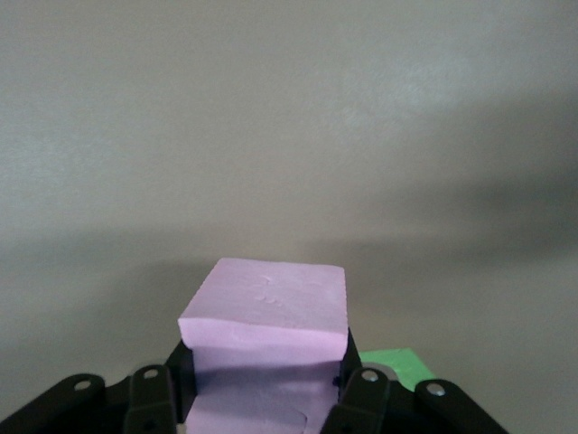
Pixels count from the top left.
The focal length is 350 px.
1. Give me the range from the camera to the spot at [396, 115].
28.7cm
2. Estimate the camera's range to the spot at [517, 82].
29.1cm
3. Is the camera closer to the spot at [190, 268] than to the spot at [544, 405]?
yes
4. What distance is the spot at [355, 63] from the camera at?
27.9cm
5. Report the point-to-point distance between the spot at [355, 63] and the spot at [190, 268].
21.4cm
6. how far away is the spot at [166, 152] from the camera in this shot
27.6cm
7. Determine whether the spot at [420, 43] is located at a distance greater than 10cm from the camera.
yes
